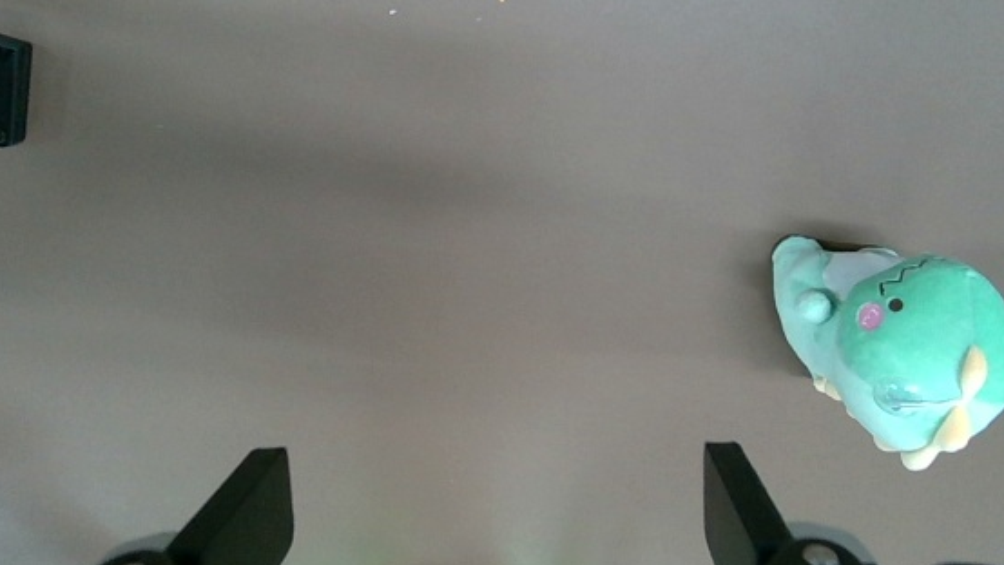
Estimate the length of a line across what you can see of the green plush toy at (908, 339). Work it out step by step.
Real size ≈ 18.6 cm
Opposite edges: (800, 235), (992, 421)
Size in pixels = √((992 − 800)² + (421 − 235)²) = 267 px
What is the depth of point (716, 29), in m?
0.516
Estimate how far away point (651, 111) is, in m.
0.536
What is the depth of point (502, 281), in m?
0.581
